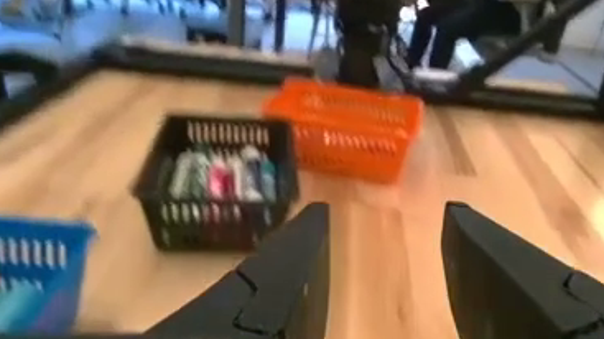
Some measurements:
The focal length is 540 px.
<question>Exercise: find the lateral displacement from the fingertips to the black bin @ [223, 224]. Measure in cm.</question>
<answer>9.3cm left</answer>
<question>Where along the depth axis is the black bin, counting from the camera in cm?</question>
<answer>37.3cm</answer>
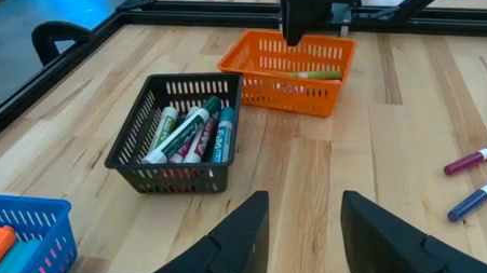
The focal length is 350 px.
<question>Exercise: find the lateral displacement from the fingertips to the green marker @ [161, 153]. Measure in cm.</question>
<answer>12.1cm left</answer>
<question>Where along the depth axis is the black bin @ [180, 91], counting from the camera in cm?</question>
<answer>41.9cm</answer>
